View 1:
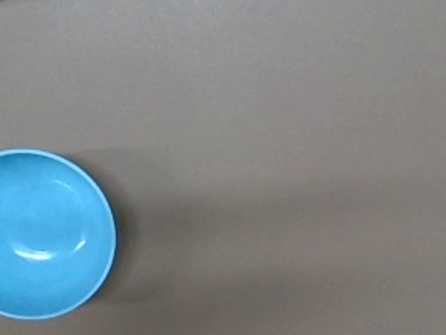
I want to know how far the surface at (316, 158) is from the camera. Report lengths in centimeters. 52.0 cm
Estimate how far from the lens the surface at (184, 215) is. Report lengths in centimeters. 52.2 cm
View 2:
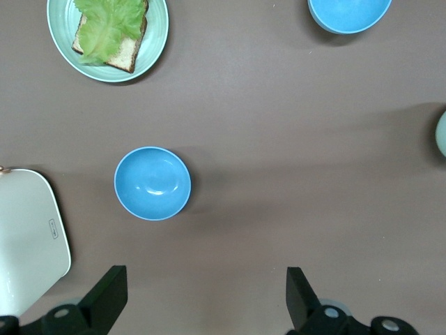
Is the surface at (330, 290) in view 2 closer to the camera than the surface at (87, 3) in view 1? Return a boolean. false
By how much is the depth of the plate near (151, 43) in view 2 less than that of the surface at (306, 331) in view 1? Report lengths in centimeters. 7.6 cm
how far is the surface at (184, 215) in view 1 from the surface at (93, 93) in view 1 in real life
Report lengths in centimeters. 12.4 cm
